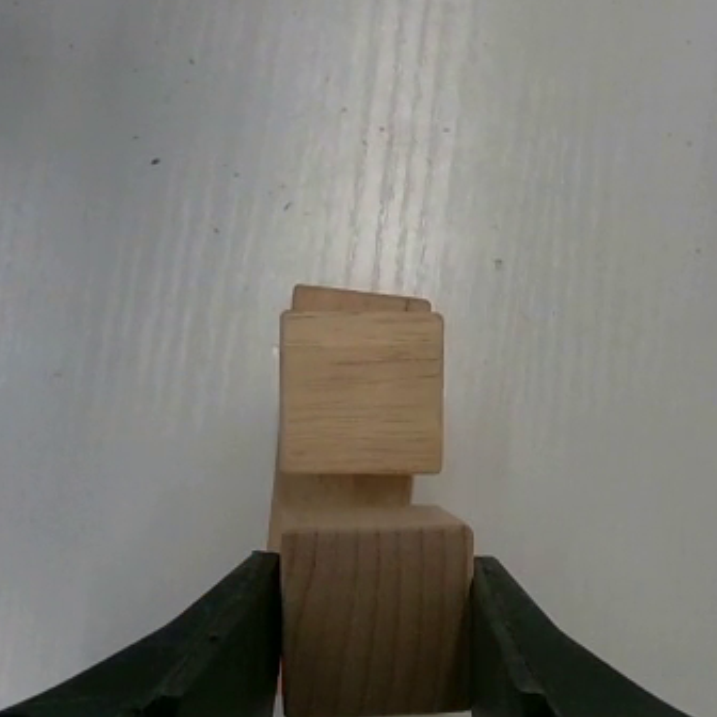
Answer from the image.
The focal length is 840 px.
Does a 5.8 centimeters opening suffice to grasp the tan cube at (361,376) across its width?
Yes.
